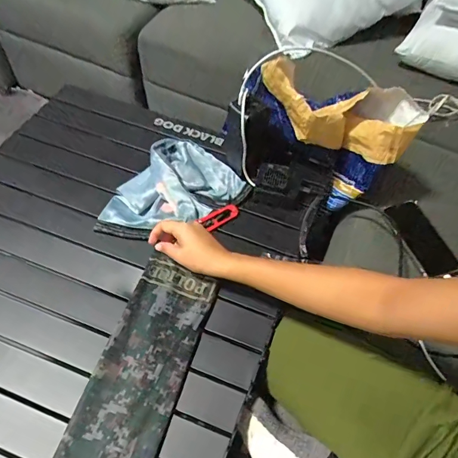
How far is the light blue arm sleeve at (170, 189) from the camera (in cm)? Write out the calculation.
Edges: (93, 229), (233, 170)
True span ≈ 26.2 cm
Span in pixels = √((233 - 93)² + (229 - 170)²) = 152 px
Focal length ≈ 370 px
Depth = focal length × true span / span in pixels = 370 × 26.2 / 152 = 63.8 cm
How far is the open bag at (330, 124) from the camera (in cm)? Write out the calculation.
Edges: (260, 62), (357, 197)
True span ≈ 30.1 cm
Span in pixels = √((357 - 260)² + (197 - 62)²) = 166 px
Depth = focal length × true span / span in pixels = 370 × 30.1 / 166 = 67.1 cm
